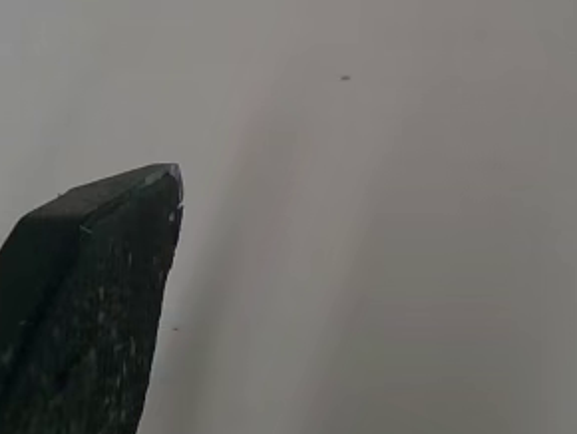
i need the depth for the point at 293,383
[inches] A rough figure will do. 6 inches
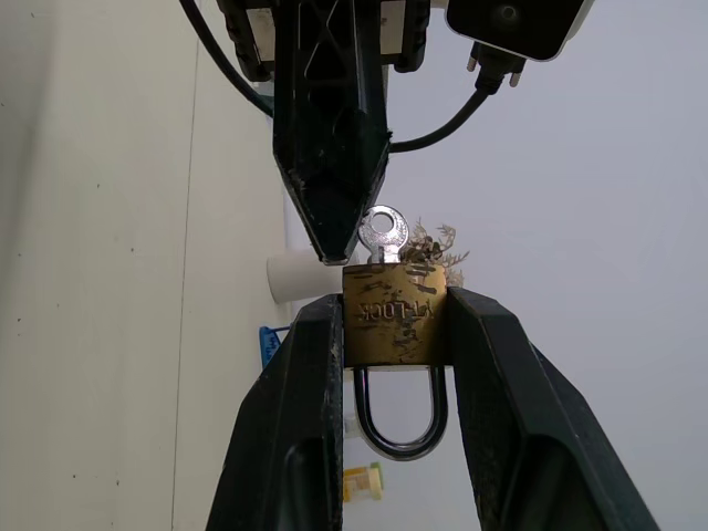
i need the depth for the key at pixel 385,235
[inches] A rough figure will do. 4 inches
